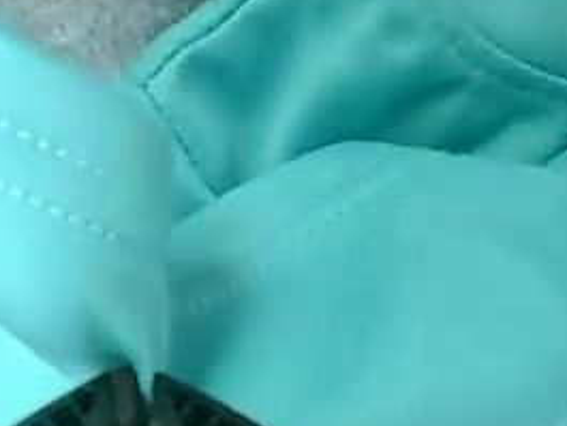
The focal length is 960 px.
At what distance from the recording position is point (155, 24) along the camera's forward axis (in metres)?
0.199

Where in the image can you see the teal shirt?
(484, 360)

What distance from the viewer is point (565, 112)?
0.600 ft

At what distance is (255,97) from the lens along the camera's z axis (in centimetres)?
18.2

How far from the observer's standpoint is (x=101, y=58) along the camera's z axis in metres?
0.201

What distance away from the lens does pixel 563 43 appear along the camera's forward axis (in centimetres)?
17.5

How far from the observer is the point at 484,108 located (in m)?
0.182
